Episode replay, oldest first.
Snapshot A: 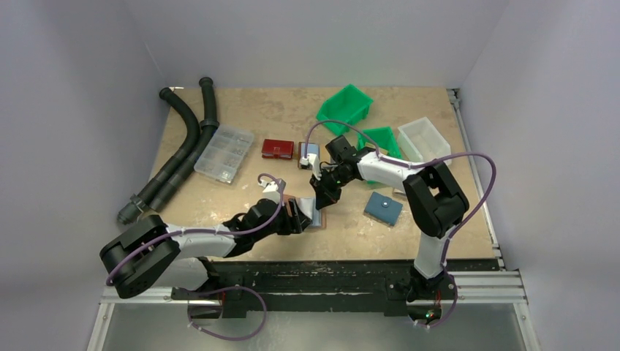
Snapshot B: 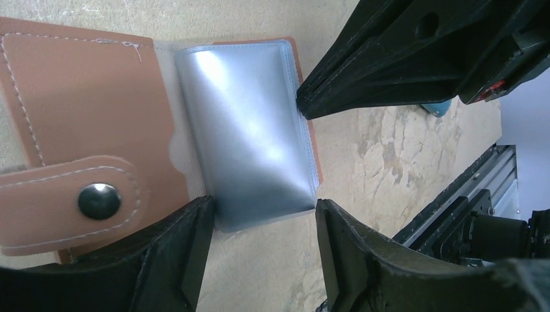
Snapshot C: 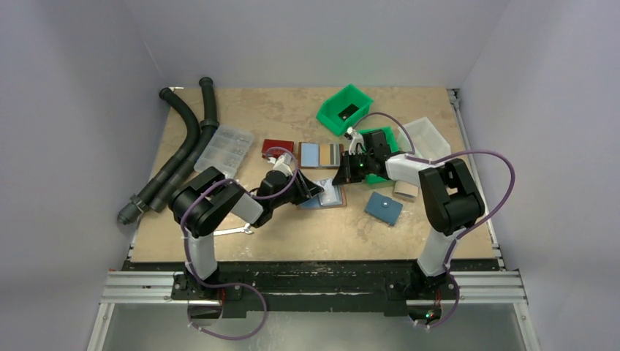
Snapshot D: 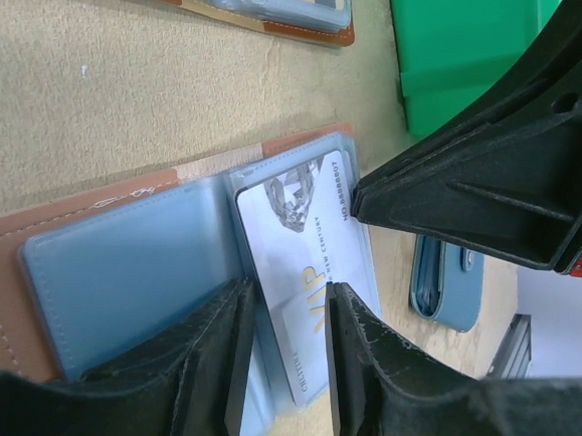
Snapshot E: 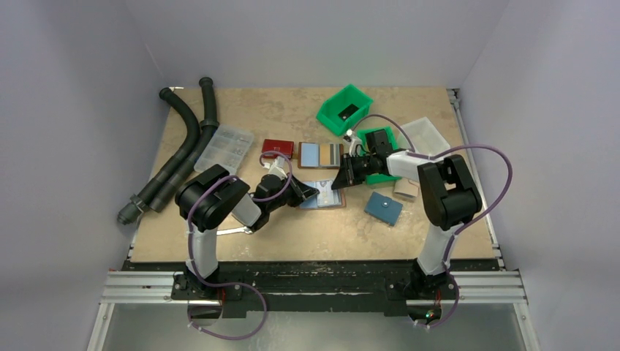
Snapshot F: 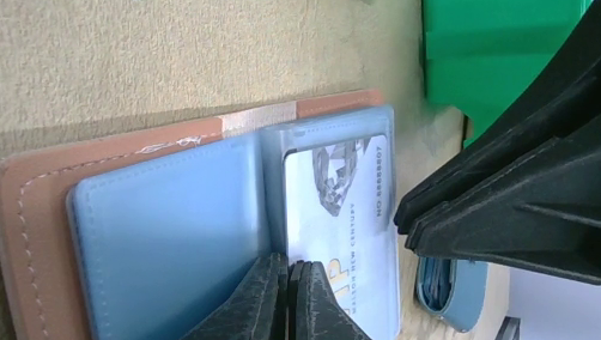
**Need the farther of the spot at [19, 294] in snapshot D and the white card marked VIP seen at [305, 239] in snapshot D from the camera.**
the white card marked VIP seen at [305, 239] in snapshot D

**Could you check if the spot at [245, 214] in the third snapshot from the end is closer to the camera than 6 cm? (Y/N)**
N

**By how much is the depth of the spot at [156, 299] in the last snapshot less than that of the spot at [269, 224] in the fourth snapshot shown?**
3.2 cm

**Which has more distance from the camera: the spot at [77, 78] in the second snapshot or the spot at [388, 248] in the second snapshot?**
the spot at [77, 78] in the second snapshot

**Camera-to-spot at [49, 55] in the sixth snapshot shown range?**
about 9.6 cm

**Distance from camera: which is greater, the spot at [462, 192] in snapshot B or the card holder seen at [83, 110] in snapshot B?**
the spot at [462, 192] in snapshot B

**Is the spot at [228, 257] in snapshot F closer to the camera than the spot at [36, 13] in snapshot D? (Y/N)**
N

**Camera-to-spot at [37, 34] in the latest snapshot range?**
about 9.4 cm

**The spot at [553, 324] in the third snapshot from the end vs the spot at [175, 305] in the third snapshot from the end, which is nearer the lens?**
the spot at [175, 305] in the third snapshot from the end

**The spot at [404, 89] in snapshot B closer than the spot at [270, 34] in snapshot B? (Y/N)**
Y

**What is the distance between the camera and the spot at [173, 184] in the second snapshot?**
about 14.5 cm

